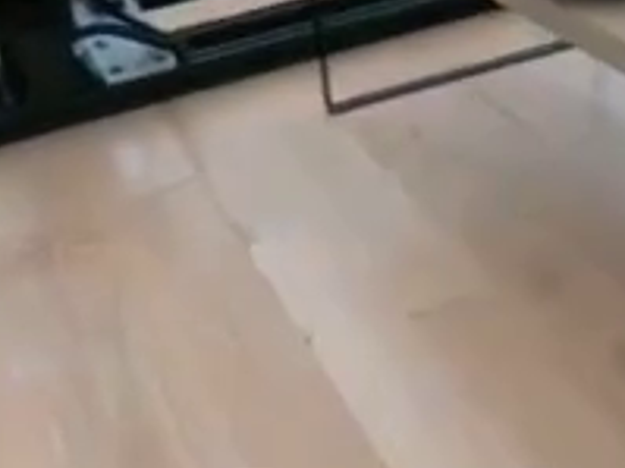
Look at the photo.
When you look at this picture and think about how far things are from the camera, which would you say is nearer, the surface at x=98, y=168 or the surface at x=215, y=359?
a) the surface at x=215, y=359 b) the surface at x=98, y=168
a)
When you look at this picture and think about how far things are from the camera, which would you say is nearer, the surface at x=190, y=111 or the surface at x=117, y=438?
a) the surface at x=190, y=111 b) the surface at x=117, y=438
b)
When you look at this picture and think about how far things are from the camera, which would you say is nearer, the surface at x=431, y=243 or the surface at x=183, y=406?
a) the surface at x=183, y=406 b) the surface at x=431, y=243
a)
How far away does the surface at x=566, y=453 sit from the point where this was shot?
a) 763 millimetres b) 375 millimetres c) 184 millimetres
b)
